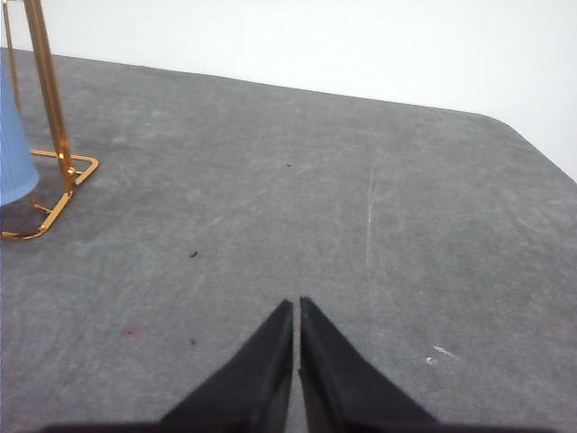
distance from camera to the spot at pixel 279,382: 3.2 in
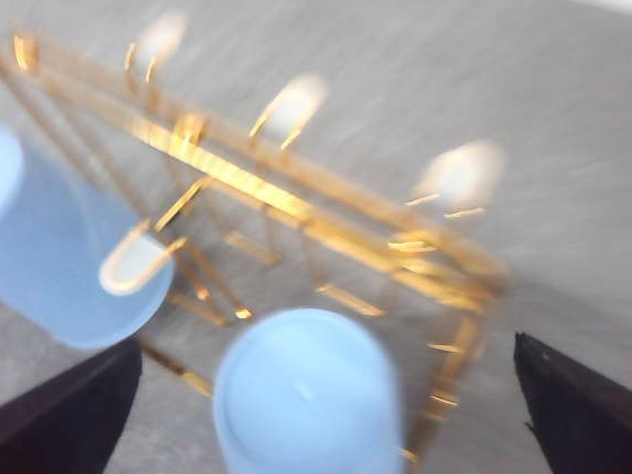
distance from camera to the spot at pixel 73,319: 10.2 in
